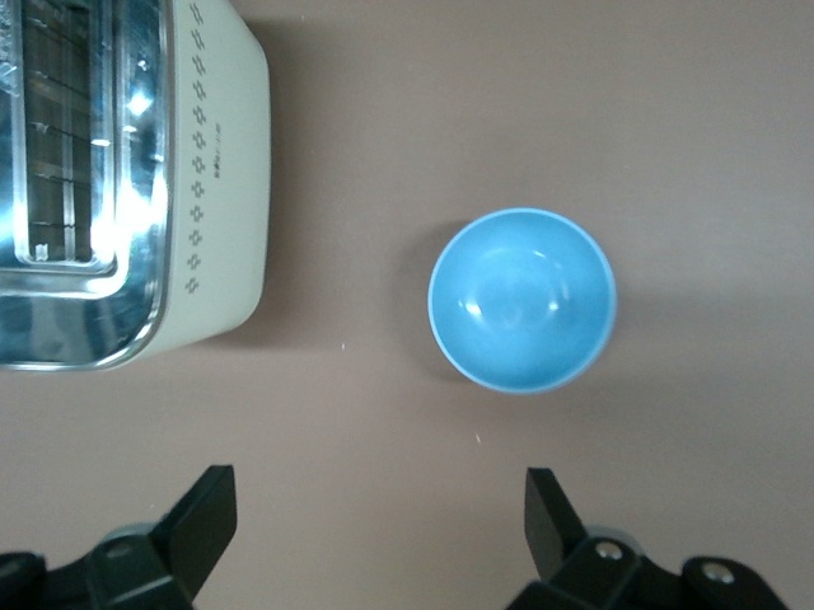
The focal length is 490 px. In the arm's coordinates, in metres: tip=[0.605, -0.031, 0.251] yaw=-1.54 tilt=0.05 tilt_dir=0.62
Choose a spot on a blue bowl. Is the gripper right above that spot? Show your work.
Blue bowl: at (522, 301)
Spot straight below the gripper: (408, 369)
Gap right in the image ~ 0.093 m
Gap up in the image ~ 0.057 m
Image right, in the arm's axes = (cos(yaw), sin(yaw)) = (cos(-1.54), sin(-1.54)) = (0.031, -1.000)
Image up, in the arm's axes = (-sin(yaw), cos(yaw)) = (1.000, 0.031)
Move = gap right * image right + gap up * image up = 0.093 * (0.031, -1.000) + 0.057 * (1.000, 0.031) = (0.060, -0.091) m
New position = tip + move = (0.605, -0.031) + (0.060, -0.091) = (0.665, -0.122) m
Length of the move = sqrt(0.060**2 + (-0.091)**2) = 0.109 m
Lined up (within 0.02 m)? 0.109 >= 0.02, so no
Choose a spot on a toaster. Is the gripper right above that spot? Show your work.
Toaster: at (136, 101)
Spot straight below the gripper: (408, 369)
Gap right in the image ~ -0.121 m
Gap up in the image ~ 0.162 m
Image right, in the arm's axes = (cos(yaw), sin(yaw)) = (cos(-1.54), sin(-1.54)) = (0.031, -1.000)
Image up, in the arm's axes = (-sin(yaw), cos(yaw)) = (1.000, 0.031)
Move = gap right * image right + gap up * image up = -0.121 * (0.031, -1.000) + 0.162 * (1.000, 0.031) = (0.158, 0.126) m
New position = tip + move = (0.605, -0.031) + (0.158, 0.126) = (0.763, 0.095) m
Length of the move = sqrt(0.158**2 + 0.126**2) = 0.202 m
Lined up (within 0.02 m)? 0.202 >= 0.02, so no
